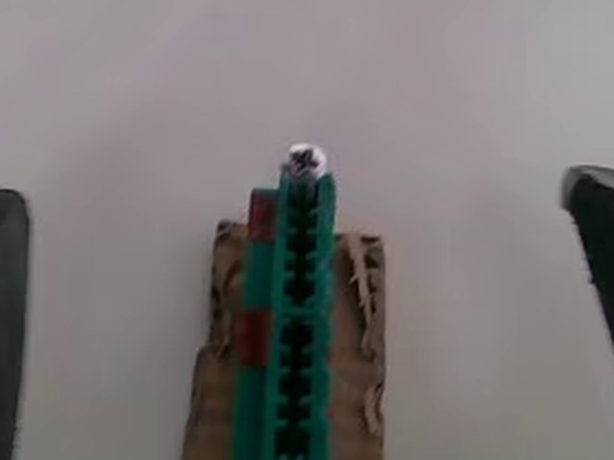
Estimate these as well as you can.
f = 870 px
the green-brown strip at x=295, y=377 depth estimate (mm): 118
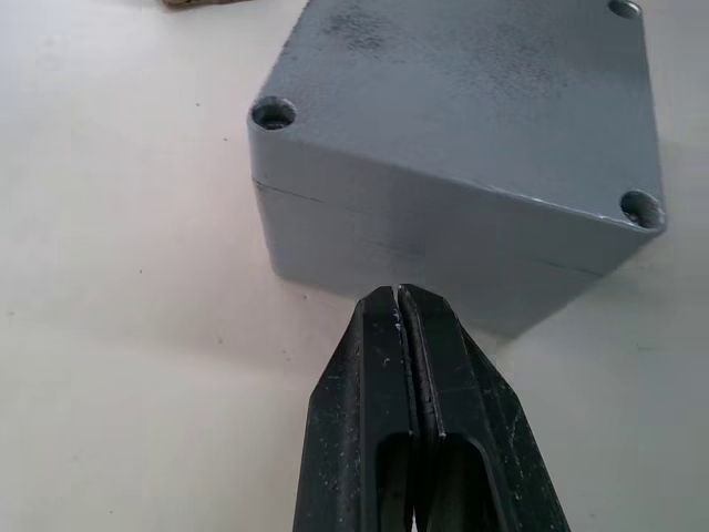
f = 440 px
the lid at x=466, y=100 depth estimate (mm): 83
